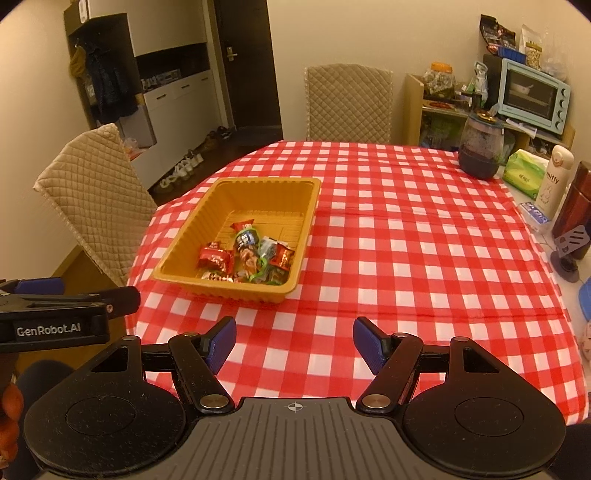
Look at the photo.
From the viewpoint of this photo, the spot at pixel (x=515, y=337) is 0.3 m away.
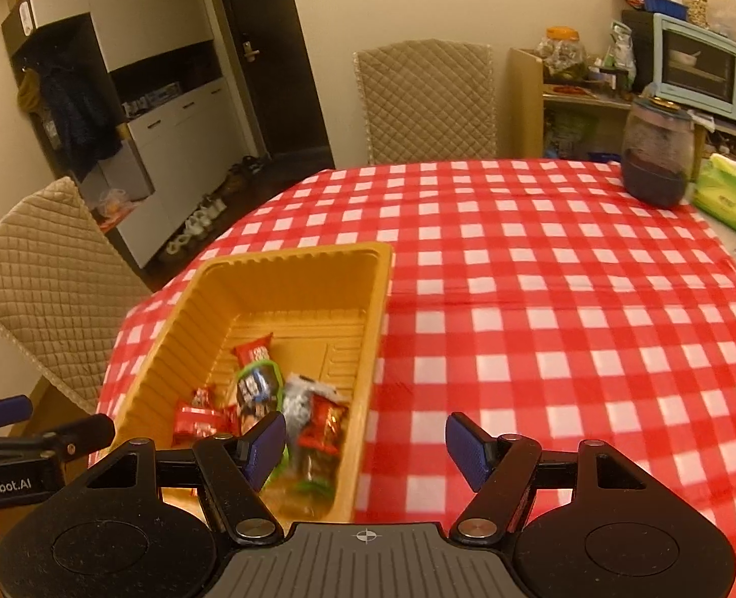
From the viewpoint of this photo, the spot at pixel (x=123, y=221) is 1.8 m away.
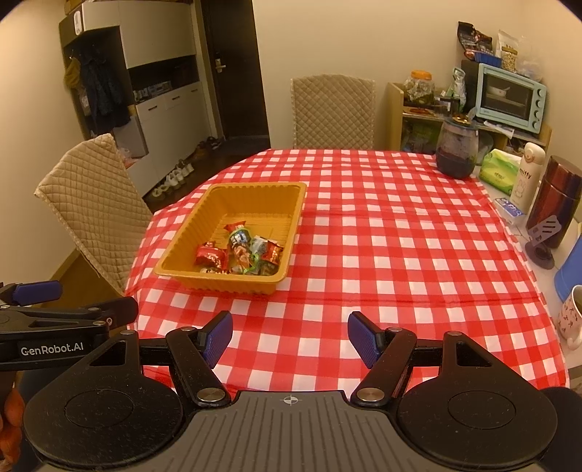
From the viewpoint of this photo, the spot at pixel (x=187, y=116) is 2.6 m away.
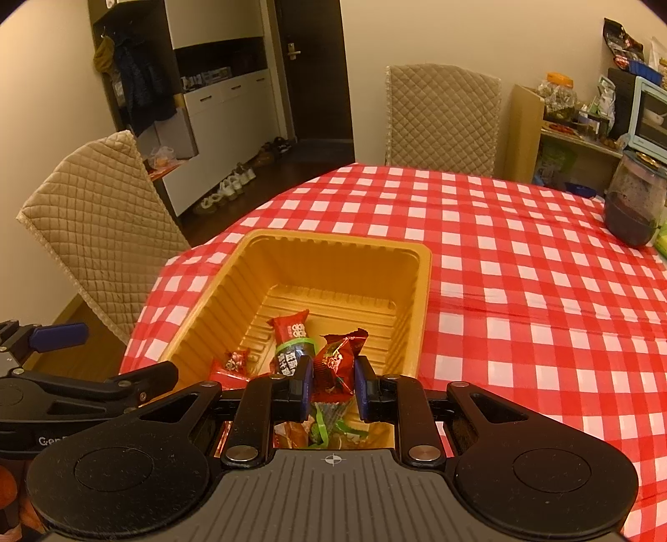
From the viewpoint of this photo, the spot at pixel (x=403, y=194) is 0.5 m away.
